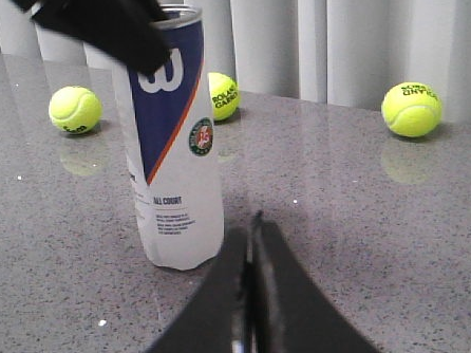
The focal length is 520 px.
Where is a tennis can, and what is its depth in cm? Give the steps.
Location: (166, 106)
Edges: (126, 143), (212, 133)
Size in pixels = sqrt((212 - 126)**2 + (143 - 133)**2) = 87 px
True size ~ 6.4 cm
Distance from the camera = focal length * true size / size in pixels = 520 * 6.4 / 87 = 38.3 cm
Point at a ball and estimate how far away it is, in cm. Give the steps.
Location: (410, 107)
Edges: (381, 109), (440, 109)
Size in pixels = 440 - 381 = 59 px
True size ~ 6.6 cm
Distance from the camera = focal length * true size / size in pixels = 520 * 6.6 / 59 = 58.2 cm
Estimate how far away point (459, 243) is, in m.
0.437
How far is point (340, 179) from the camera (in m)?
0.550
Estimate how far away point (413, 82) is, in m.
0.625
